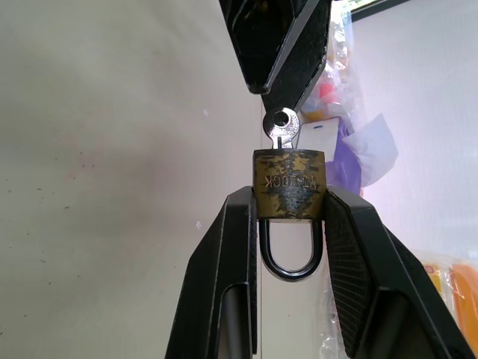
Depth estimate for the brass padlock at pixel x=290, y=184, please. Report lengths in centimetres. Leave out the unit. 9.4
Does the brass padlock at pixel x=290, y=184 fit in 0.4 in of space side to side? no
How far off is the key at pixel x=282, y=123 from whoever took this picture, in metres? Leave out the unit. 0.106
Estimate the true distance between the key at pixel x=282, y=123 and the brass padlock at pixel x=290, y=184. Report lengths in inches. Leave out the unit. 1.0
